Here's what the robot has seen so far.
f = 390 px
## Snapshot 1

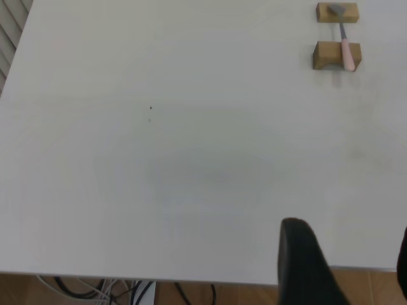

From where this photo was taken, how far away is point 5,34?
The range from the camera to point 5,34 is 672 mm.

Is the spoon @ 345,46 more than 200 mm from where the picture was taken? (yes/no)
yes

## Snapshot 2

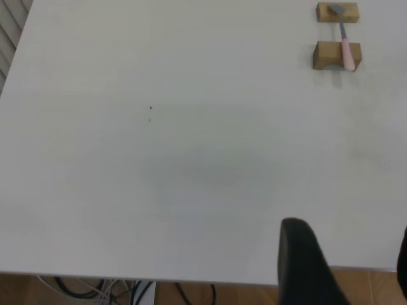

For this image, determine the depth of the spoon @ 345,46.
Looking through the camera, the spoon @ 345,46 is about 548 mm away.

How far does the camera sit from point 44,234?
From where the picture was taken, point 44,234 is about 480 mm away.

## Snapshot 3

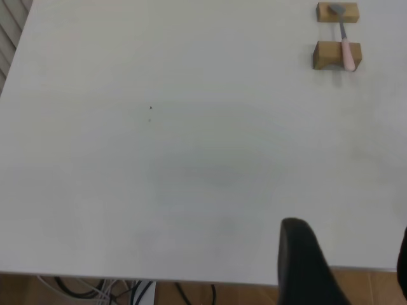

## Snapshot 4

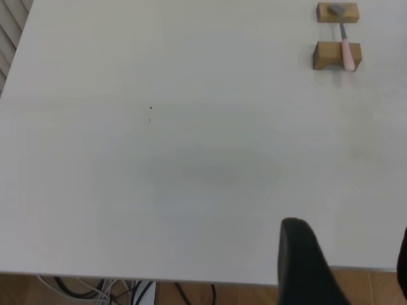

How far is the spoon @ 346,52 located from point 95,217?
The distance from the spoon @ 346,52 to point 95,217 is 402 mm.

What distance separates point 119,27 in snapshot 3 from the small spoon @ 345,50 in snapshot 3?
Going straight from point 119,27 in snapshot 3 to the small spoon @ 345,50 in snapshot 3 covers 344 mm.

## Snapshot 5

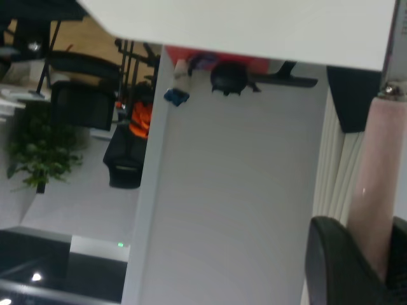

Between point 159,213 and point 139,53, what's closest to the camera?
Comparing point 159,213 and point 139,53, the smaller distance from the camera belongs to point 159,213.

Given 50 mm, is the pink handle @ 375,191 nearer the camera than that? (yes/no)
no

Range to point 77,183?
The camera sees point 77,183 at a depth of 5803 mm.

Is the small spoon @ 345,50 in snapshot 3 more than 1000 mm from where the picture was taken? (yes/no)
no

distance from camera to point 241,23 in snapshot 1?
The range from the camera to point 241,23 in snapshot 1 is 622 mm.

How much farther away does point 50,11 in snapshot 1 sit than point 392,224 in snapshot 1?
Along the optical axis, point 50,11 in snapshot 1 lies beyond point 392,224 in snapshot 1 by 161 mm.

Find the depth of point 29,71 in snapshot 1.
The camera is separated from point 29,71 in snapshot 1 by 587 mm.

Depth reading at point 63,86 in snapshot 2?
The range from the camera to point 63,86 in snapshot 2 is 574 mm.

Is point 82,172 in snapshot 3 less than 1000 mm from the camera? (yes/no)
yes

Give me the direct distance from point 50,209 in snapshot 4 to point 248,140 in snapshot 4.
Straight-line distance, point 50,209 in snapshot 4 to point 248,140 in snapshot 4: 271 mm.

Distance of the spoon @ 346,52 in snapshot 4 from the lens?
The spoon @ 346,52 in snapshot 4 is at a depth of 542 mm.

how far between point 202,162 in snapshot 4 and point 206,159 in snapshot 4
A string stretched from point 202,162 in snapshot 4 to point 206,159 in snapshot 4 would measure 8 mm.

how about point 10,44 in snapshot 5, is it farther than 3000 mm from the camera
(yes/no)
no

